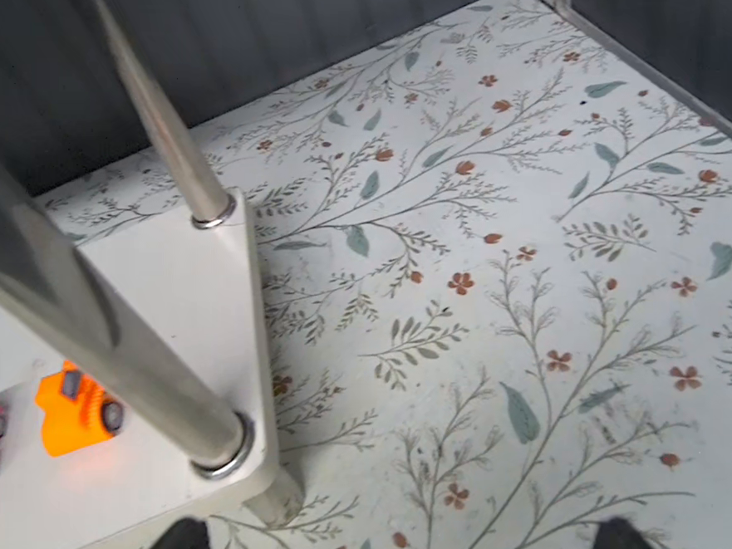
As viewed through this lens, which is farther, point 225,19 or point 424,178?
point 225,19

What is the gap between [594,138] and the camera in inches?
15.66

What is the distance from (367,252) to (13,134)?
41.4 cm

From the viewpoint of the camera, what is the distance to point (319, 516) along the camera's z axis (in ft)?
0.975

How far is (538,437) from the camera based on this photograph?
284mm

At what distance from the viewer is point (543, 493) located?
26.8 centimetres

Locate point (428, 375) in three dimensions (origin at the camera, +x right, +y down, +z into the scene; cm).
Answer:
(3.7, 5.4, 32.6)

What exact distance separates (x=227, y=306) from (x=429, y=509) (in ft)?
0.474

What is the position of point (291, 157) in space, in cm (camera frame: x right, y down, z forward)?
(-6.6, -9.9, 49.9)

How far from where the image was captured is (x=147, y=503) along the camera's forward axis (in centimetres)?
25.6

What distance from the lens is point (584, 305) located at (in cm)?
31.9

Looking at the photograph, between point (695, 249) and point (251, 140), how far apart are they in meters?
0.388

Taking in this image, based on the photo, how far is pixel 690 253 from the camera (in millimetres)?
318

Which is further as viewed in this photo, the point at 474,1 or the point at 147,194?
the point at 474,1

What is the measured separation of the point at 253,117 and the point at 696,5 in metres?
0.404

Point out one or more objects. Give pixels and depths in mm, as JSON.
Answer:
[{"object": "leg", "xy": [115, 330], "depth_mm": 195}]

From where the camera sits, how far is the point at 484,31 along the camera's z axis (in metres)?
0.531
